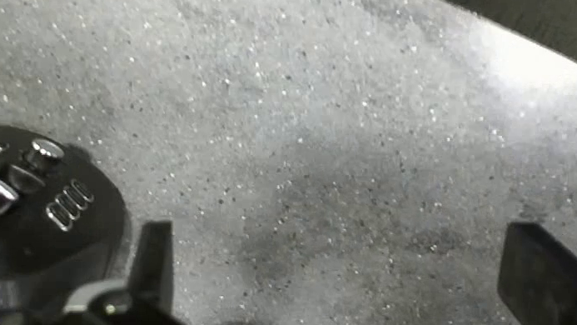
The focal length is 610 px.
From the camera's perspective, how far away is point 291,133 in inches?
19.26

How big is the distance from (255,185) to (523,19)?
1.176 metres

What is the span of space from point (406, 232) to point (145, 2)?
278 millimetres

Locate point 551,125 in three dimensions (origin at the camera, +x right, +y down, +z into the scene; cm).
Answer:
(20.1, -2.8, 50.0)

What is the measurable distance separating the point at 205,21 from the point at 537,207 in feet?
0.995

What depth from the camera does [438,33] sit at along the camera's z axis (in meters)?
0.476

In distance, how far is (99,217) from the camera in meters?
0.440

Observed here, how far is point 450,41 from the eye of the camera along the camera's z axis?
47.8 centimetres

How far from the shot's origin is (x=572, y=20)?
4.870 ft

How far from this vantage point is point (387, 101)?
487mm

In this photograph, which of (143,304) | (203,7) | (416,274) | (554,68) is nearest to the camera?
(143,304)

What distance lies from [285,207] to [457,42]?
0.183 m

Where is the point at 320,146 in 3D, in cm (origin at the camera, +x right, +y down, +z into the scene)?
(2.4, -1.3, 49.3)

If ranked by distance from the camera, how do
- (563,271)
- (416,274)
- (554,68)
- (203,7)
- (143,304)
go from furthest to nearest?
1. (416,274)
2. (554,68)
3. (203,7)
4. (563,271)
5. (143,304)

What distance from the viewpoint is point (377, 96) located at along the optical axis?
0.486m

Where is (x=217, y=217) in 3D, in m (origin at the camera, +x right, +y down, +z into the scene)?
(-0.059, 0.046, 0.504)

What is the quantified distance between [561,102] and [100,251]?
36.9cm

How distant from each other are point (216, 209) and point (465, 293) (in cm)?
22.1

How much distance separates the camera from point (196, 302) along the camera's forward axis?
52.2cm

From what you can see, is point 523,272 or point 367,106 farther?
point 367,106

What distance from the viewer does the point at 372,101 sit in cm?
48.7

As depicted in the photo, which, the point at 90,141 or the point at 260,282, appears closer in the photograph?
the point at 90,141
